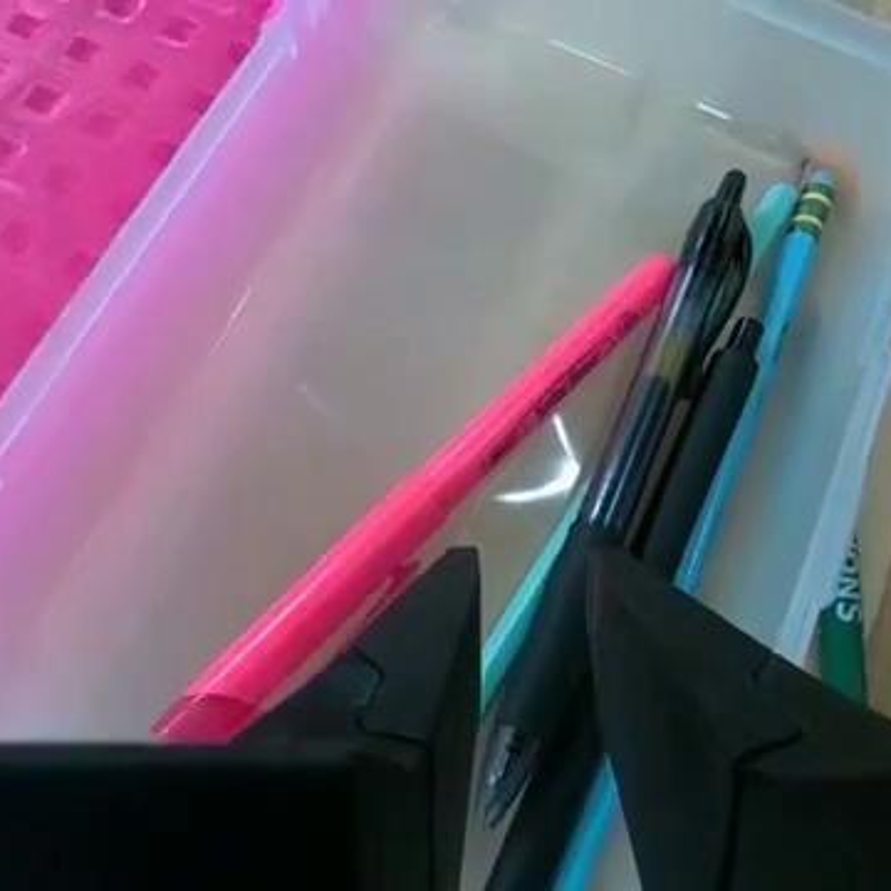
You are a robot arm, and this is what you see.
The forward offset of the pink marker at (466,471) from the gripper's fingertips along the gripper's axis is 4.9 cm.
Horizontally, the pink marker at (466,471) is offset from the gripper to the left.
